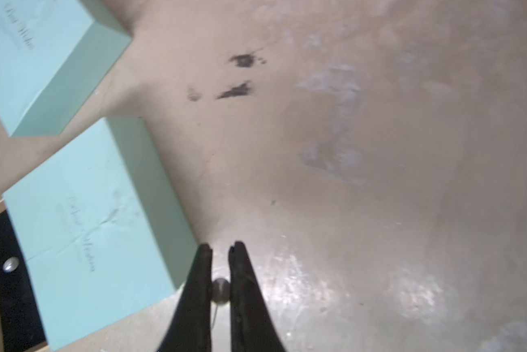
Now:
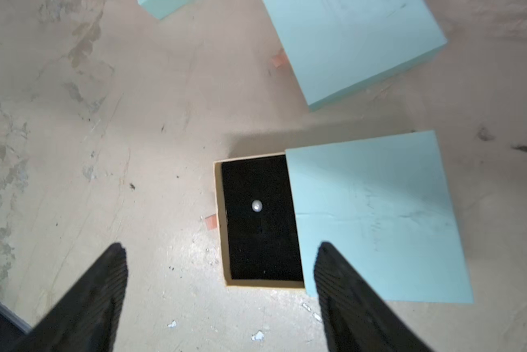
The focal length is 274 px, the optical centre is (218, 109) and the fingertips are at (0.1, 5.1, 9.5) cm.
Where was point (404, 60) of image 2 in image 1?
[68, 53]
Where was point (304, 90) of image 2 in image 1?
[4, 122]
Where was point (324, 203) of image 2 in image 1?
[43, 238]
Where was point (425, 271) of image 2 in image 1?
[133, 274]
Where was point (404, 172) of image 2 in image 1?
[95, 173]
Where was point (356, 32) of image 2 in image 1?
[27, 41]
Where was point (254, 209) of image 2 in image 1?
[6, 270]
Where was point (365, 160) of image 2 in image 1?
[63, 174]
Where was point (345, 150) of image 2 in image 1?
[46, 171]
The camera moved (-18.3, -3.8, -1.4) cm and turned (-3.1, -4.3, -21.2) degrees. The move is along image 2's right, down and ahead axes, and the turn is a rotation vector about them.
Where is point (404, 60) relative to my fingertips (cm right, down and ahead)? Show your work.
Match in image 1: (68, 53)
Lens distortion: small
Corrected for the turn = (68, 53) rotated by (3.1, 4.3, 21.2) degrees = (123, -6)
Shift in x = 123 - 404 = -281 px
Pixels from centre = 123 - 218 = -95 px
Depth = (focal length * move right - pixels from centre * move ahead) / shift = (274 * (-18.3) - (-95) * (-1.4)) / (-281) = (-5014.2 - 133) / (-281) = -5147.2 / (-281) = 18.3 cm
Right of the camera ≈ 12.5 cm
Down from the camera ≈ -3.1 cm
From the fingertips = (right, down, depth) - fingertips = (12.5, -3.1, 18.3) - (0.1, 5.1, 9.5) = (12.4, -8.2, 8.8) cm
Is that point where the fingertips would close? no
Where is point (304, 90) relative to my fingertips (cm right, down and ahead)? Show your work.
Match in image 1: (4, 122)
Lens distortion: small
Corrected for the turn = (4, 122) rotated by (3.1, 4.3, 21.2) degrees = (46, 36)
Shift in x = 46 - 304 = -258 px
Pixels from centre = 46 - 218 = -172 px
Depth = (focal length * move right - pixels from centre * move ahead) / shift = (274 * (-18.3) - (-172) * (-1.4)) / (-258) = (-5014.2 - 240.8) / (-258) = -5255 / (-258) = 20.4 cm
Right of the camera = (x - centre x) * depth / focal length = (304 - 218) * 20.4 / 274 = 6.4 cm
Down from the camera = (y - centre y) * depth / focal length = (90 - 109) * 20.4 / 274 = -1.4 cm
From the fingertips = (right, down, depth) - fingertips = (6.4, -1.4, 20.4) - (0.1, 5.1, 9.5) = (6.3, -6.5, 10.9) cm
Is that point where the fingertips would close? no
